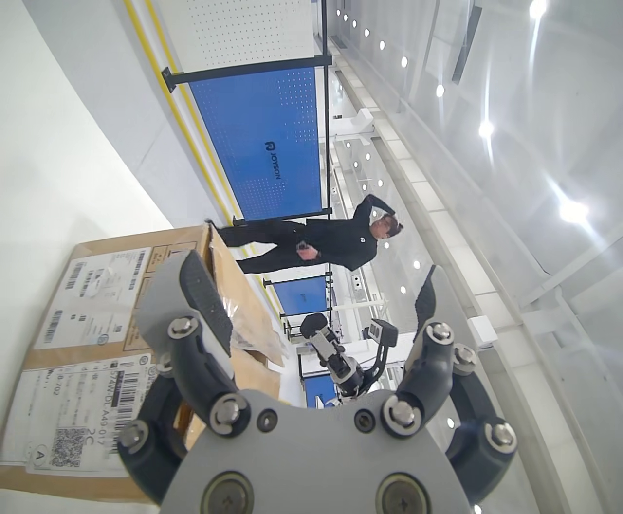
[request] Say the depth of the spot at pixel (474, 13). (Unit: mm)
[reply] roughly 3685 millimeters
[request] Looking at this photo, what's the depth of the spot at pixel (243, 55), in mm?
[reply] roughly 1553 millimeters
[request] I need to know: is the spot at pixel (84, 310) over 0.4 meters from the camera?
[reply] no
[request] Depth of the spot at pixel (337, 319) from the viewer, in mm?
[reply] roughly 6793 millimeters
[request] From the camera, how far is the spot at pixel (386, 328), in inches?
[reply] roughly 15 inches
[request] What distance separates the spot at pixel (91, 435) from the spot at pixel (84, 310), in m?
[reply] roughly 0.12 meters
